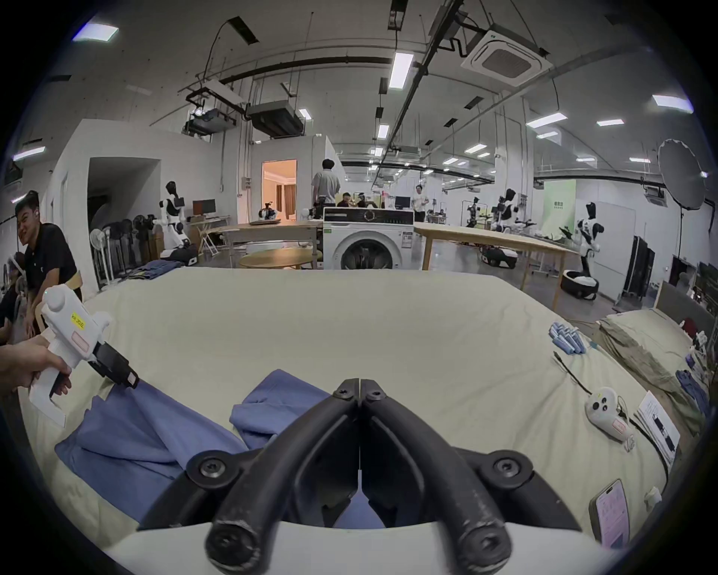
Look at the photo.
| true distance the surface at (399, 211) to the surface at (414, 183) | 6.4 meters |
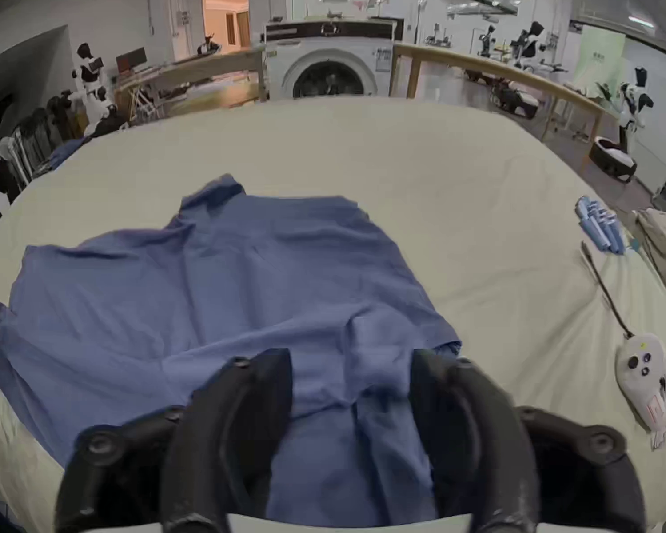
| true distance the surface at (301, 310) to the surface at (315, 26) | 1.2 meters |
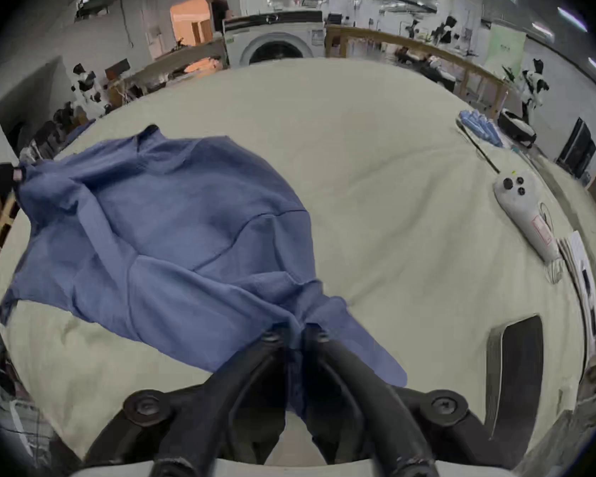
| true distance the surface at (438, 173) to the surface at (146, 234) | 0.3 meters |
